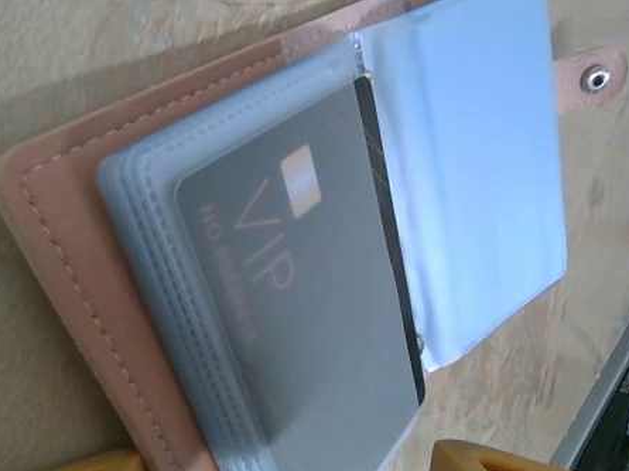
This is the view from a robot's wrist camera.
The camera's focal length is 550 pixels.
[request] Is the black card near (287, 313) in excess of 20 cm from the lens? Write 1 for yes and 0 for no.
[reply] 0
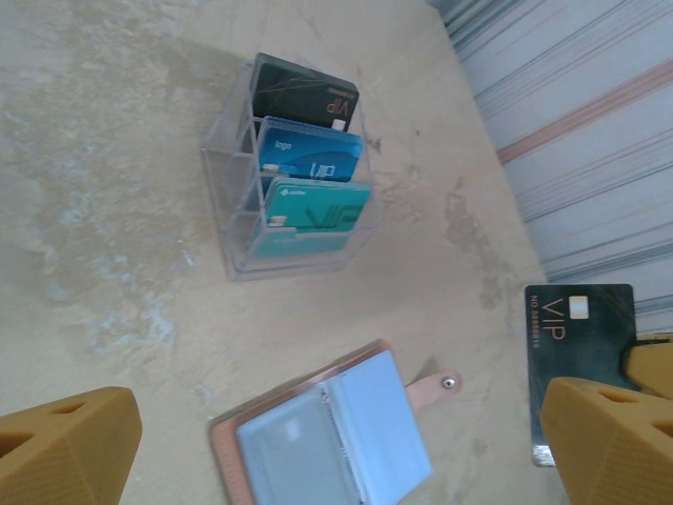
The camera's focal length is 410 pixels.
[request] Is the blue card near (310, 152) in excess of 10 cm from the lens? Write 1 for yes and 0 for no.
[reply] 1
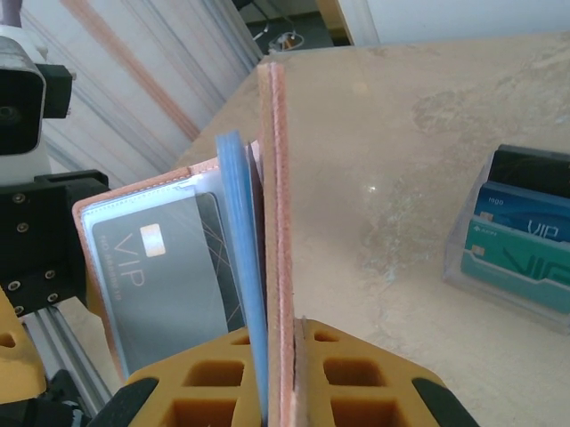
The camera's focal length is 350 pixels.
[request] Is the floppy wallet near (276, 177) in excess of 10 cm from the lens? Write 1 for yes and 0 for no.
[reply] 0
